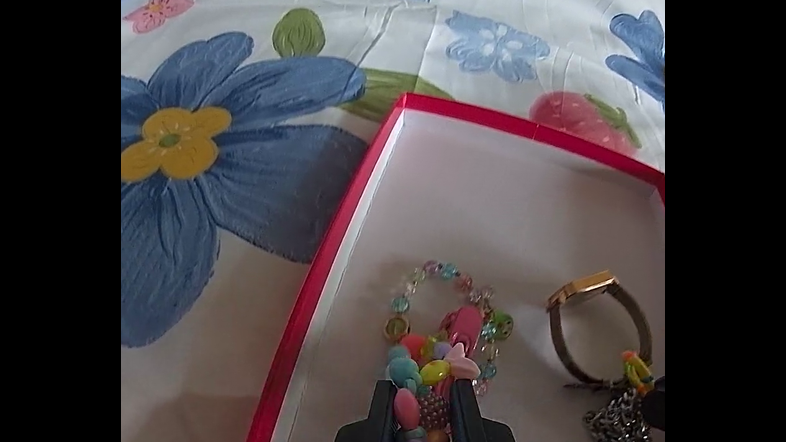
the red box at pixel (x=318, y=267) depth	6 in.
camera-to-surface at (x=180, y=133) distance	9 in.
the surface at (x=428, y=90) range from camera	12 in.
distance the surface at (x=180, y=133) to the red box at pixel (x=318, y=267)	6 in.
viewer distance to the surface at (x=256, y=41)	12 in.
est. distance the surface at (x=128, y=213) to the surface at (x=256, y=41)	8 in.
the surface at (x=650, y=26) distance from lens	16 in.
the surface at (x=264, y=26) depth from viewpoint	13 in.
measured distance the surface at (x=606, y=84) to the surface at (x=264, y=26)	14 in.
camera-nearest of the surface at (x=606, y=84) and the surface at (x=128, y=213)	The surface at (x=128, y=213).
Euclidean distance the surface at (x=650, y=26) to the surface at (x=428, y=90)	15 in.
